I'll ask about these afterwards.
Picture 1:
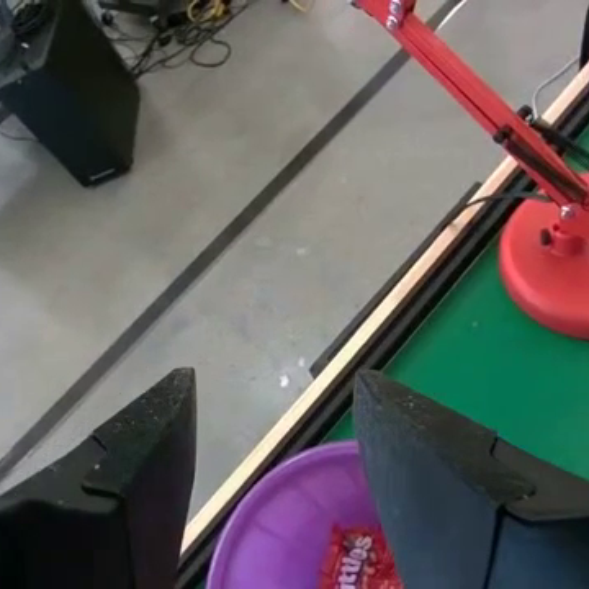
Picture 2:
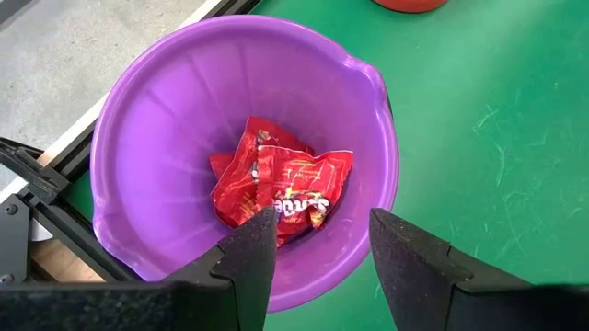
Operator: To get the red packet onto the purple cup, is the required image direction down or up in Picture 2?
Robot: Up.
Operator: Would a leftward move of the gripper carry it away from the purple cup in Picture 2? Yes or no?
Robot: No.
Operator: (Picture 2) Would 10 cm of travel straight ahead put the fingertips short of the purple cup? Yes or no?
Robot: Yes.
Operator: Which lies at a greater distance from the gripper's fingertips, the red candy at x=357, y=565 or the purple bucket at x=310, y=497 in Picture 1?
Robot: The red candy.
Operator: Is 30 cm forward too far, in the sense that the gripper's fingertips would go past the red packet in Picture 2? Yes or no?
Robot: Yes.
